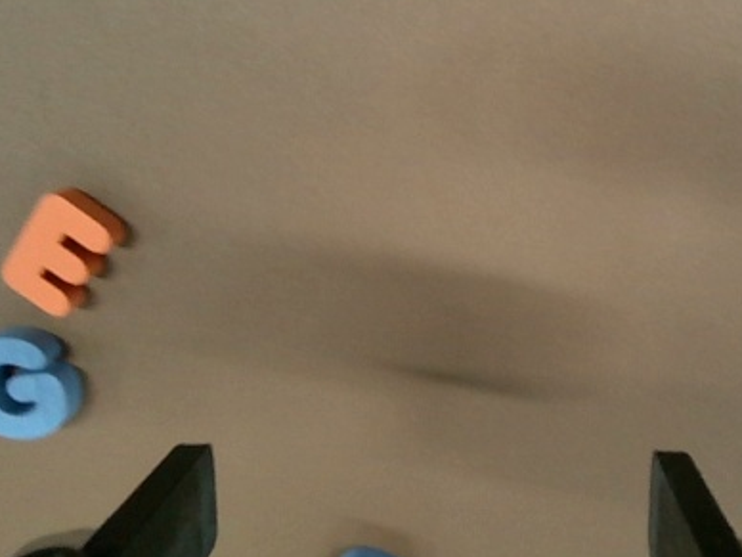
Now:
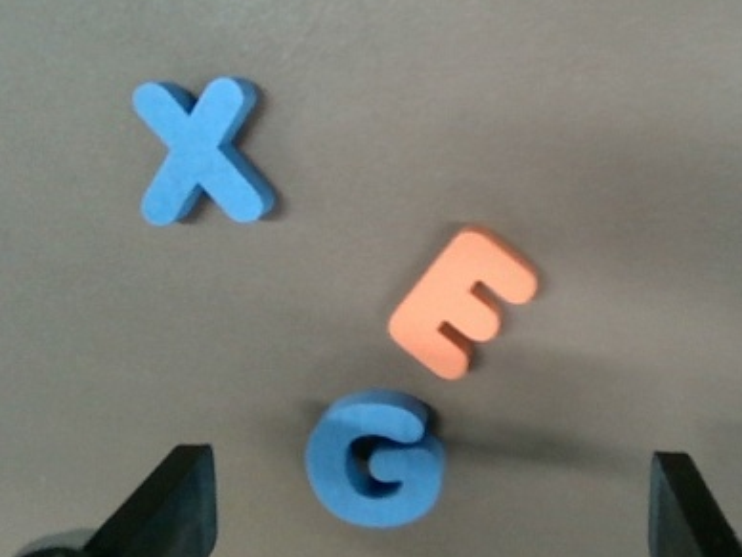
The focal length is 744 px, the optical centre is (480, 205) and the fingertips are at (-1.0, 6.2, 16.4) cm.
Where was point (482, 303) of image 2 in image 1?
[71, 253]
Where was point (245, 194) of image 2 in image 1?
out of view
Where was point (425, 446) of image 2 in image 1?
[51, 372]
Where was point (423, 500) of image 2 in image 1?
[54, 415]
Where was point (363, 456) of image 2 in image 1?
[2, 382]
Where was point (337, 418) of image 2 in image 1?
out of view
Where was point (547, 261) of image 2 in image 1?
[137, 215]
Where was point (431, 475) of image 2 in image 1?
[57, 395]
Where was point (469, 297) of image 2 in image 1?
[60, 248]
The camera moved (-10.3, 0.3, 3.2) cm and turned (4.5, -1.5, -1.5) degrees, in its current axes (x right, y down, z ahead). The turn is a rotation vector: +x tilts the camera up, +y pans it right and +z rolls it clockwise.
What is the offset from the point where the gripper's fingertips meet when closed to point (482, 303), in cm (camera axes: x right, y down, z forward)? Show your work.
In image 1: (71, 253)
Lens distortion: small
Without the rotation = (71, 253) rotated by (-4.5, 1.5, 1.5) degrees = (91, 301)
Disparity in x = 91 - 482 = -391 px
Pixels from centre = 91 - 480 = -389 px
Depth = (focal length * move right - pixels from centre * move ahead) / disparity = (744 * (-10.3) - (-389) * 3.2) / (-391) = (-7663.2 - (-1244.8)) / (-391) = -6418.4 / (-391) = 16.4 cm
Right of the camera = (x - centre x) * depth / focal length = (482 - 480) * 16.4 / 744 = 0.0 cm
Down from the camera = (y - centre y) * depth / focal length = (303 - 205) * 16.4 / 744 = 2.2 cm
Offset = (right, down, depth) - fingertips = (0.0, 2.2, 16.4) - (-1.0, 6.2, 16.4) = (1.0, -4.0, 0.0) cm
Between the fingers? no
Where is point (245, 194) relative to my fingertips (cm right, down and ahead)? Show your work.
In image 1: out of view, so can't triangulate
Depth by eye: about 16.3 cm
Right of the camera = (x - centre x) * depth / focal length = (245 - 480) * 16.3 / 744 = -5.1 cm
Down from the camera = (y - centre y) * depth / focal length = (194 - 205) * 16.3 / 744 = -0.2 cm
Offset = (right, down, depth) - fingertips = (-5.1, -0.2, 16.3) - (-1.0, 6.2, 16.4) = (-4.1, -6.4, -0.1) cm
Between the fingers? no
